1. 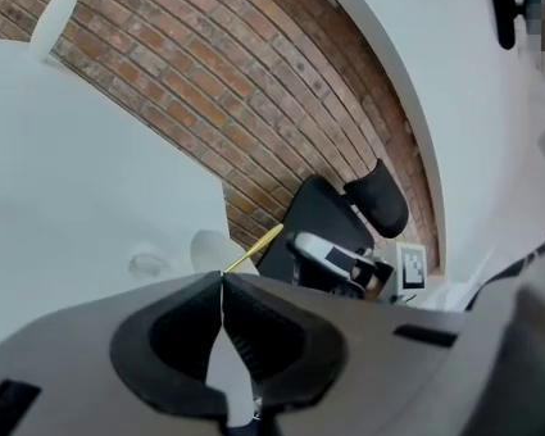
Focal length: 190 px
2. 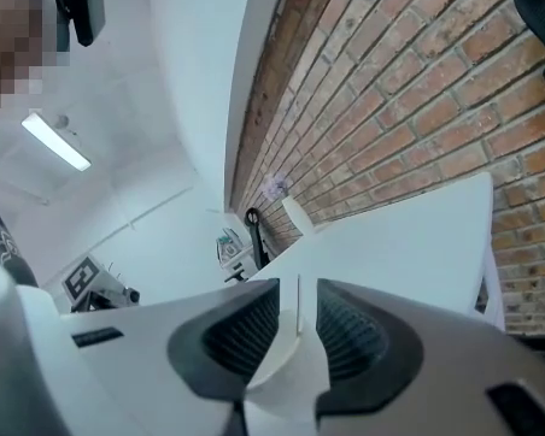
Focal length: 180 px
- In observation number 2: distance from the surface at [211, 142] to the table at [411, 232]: 137.2 cm
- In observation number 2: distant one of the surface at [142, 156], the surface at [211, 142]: the surface at [142, 156]
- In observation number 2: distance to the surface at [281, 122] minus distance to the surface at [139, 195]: -212.5 cm
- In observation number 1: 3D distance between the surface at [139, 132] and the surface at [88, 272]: 42.3 cm
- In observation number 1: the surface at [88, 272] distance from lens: 14.4 cm
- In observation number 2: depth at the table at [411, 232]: 30.4 cm
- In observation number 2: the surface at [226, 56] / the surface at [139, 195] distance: 318.0 cm
